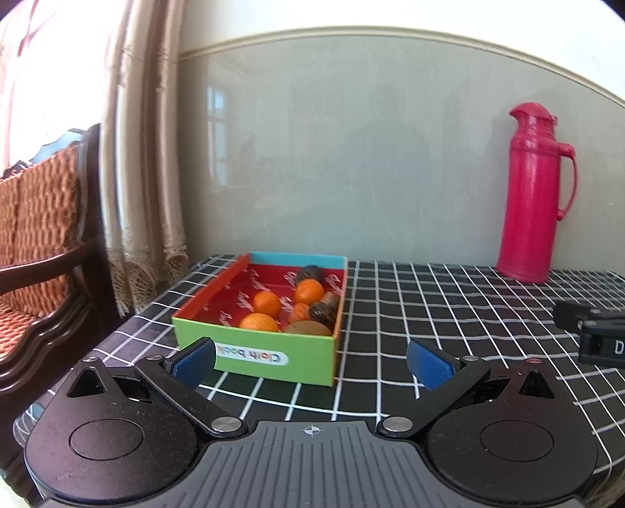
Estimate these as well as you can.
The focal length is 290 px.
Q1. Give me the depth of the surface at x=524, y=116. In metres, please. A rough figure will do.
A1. 0.43 m

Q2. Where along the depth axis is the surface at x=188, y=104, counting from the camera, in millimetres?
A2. 624 mm

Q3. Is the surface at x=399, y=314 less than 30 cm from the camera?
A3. no

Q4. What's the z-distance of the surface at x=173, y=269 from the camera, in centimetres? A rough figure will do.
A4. 67 cm

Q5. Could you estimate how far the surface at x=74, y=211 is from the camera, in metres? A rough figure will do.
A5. 0.58 m

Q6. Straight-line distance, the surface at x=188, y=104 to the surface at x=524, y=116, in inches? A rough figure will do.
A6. 32 in

